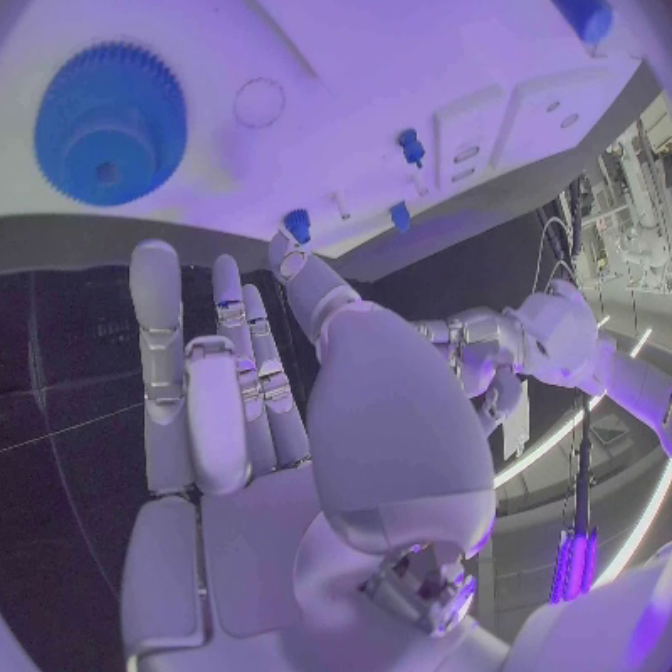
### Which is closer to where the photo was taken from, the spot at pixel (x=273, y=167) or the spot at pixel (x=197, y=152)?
the spot at pixel (x=197, y=152)

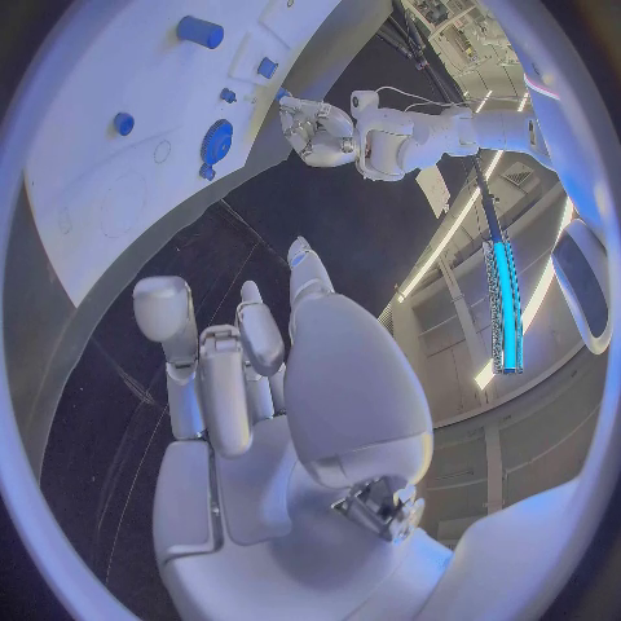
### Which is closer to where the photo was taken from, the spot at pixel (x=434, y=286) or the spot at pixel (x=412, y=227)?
the spot at pixel (x=412, y=227)

